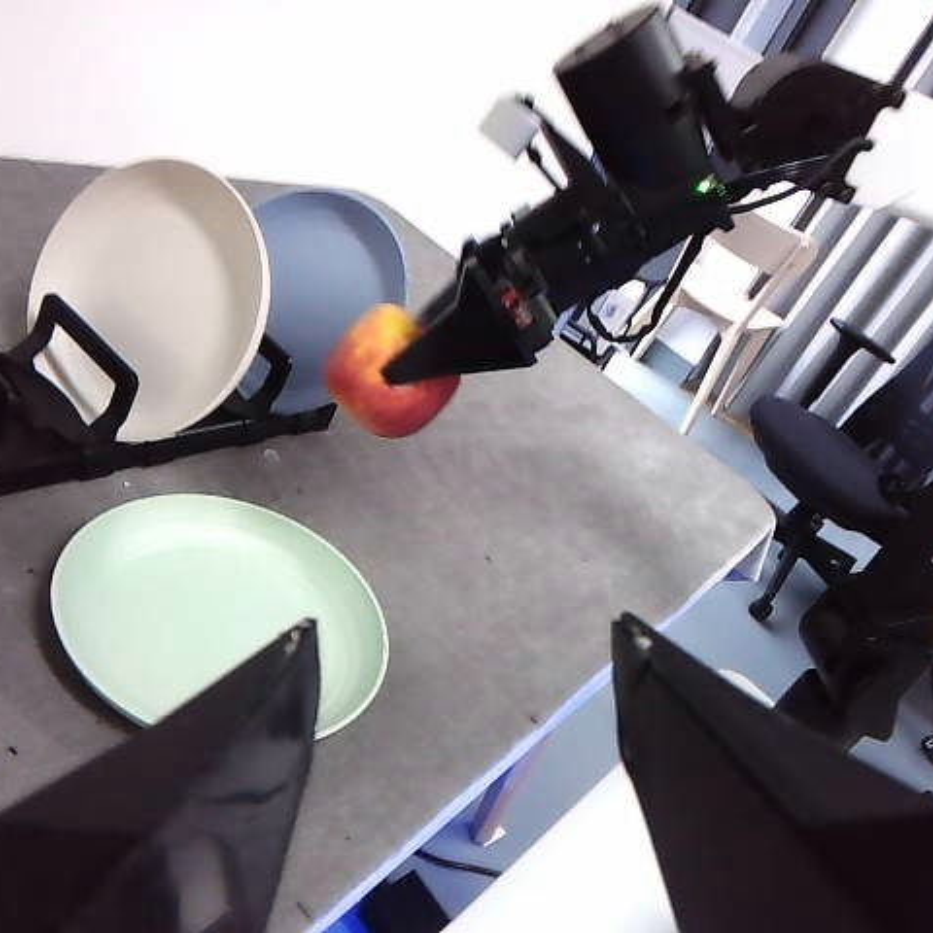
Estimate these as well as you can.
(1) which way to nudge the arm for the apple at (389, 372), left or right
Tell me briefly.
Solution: Confirmed: left.
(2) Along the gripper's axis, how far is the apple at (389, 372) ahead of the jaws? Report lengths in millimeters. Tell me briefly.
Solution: 359 millimeters or so.
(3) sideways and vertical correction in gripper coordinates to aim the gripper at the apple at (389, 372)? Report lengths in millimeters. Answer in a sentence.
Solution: It's 43 millimeters to the left and 49 millimeters down.
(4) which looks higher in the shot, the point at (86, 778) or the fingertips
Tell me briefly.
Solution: The fingertips are higher in the shot.
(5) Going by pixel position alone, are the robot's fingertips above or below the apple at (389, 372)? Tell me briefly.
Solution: In the picture, the robot's fingertips are below the apple at (389, 372).
